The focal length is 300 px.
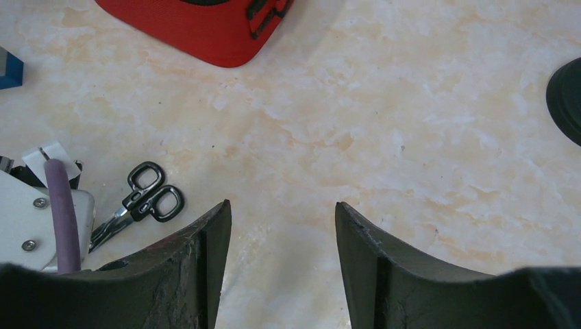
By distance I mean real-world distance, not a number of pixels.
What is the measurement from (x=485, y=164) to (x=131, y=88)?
0.374 meters

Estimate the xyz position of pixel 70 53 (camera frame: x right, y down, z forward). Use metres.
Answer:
(-0.253, -0.130, 0.335)

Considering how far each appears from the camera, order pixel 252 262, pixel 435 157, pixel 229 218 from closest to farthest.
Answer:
pixel 229 218 < pixel 252 262 < pixel 435 157

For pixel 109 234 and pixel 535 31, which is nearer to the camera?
pixel 109 234

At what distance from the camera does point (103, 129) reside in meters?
0.306

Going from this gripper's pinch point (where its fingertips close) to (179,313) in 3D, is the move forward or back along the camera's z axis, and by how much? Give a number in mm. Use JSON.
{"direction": "back", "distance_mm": 73}

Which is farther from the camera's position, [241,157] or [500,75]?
[500,75]

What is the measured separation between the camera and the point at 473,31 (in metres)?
0.331

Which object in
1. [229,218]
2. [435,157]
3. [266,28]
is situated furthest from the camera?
[266,28]

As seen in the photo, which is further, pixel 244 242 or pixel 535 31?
pixel 535 31

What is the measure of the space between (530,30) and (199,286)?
427 mm

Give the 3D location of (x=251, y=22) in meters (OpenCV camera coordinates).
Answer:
(-0.038, -0.136, 0.279)

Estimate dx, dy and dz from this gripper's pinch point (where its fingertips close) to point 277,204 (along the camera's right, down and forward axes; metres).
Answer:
(-0.008, 0.015, 0.130)

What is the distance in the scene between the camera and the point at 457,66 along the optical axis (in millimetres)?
318

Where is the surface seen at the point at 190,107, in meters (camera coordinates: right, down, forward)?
(-0.106, -0.062, 0.311)

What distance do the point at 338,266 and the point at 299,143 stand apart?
0.122 metres

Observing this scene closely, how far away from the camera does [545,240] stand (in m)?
0.264

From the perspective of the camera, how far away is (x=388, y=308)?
7.2 cm

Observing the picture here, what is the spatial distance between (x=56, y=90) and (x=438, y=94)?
1.354ft

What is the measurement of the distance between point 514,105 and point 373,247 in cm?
31.1

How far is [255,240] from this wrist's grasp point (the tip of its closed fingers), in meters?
0.132

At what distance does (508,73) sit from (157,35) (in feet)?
1.253

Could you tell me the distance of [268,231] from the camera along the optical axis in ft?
0.891

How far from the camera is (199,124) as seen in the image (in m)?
0.305

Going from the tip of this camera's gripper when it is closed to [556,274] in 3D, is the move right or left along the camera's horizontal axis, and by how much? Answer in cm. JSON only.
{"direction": "right", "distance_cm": 3.5}

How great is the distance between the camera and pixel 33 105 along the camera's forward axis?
1.038ft

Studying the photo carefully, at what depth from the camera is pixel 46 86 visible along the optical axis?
32.3 cm
